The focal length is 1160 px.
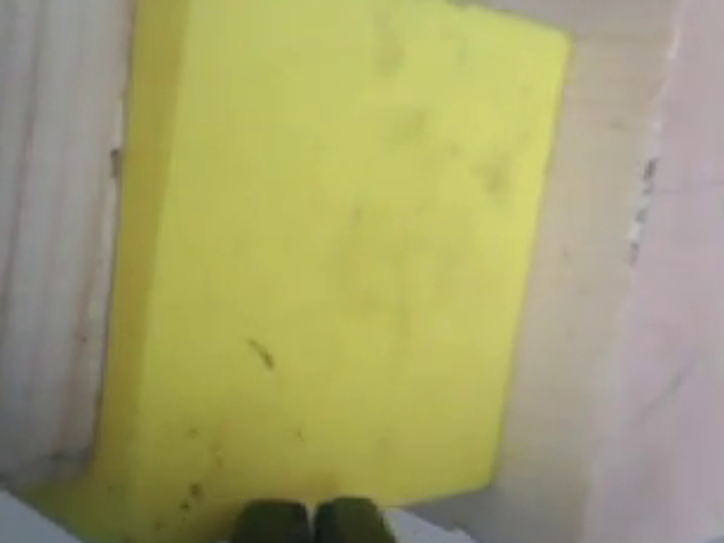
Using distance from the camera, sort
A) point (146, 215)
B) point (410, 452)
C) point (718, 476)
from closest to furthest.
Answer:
point (146, 215)
point (410, 452)
point (718, 476)

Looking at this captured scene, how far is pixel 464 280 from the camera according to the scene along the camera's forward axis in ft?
0.446

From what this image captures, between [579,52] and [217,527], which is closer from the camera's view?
[217,527]

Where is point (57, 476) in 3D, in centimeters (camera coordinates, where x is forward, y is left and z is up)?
(10.8, 2.9, -1.9)

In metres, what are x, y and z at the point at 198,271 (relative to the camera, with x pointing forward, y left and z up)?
(0.107, 0.015, 0.000)

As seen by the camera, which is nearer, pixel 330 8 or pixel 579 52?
pixel 330 8

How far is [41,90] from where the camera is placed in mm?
99

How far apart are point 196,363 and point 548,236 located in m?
0.052

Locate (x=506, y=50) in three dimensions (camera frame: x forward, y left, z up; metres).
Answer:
(0.133, -0.016, 0.025)

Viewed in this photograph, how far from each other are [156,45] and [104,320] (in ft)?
0.086

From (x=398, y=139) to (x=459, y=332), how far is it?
0.027 m

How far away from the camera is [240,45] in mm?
106

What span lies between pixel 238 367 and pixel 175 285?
12mm

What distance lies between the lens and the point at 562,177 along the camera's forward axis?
0.464ft

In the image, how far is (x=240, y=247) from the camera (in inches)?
4.33

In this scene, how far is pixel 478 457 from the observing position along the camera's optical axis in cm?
14.6

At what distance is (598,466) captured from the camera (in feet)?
0.468

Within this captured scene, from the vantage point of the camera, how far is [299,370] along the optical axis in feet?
0.391

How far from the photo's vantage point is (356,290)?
4.83 inches

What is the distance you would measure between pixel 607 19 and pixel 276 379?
0.195ft

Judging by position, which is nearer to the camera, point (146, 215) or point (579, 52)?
point (146, 215)

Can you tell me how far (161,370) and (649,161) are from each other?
6.4 cm

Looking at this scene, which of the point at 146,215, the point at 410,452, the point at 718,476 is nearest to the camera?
the point at 146,215
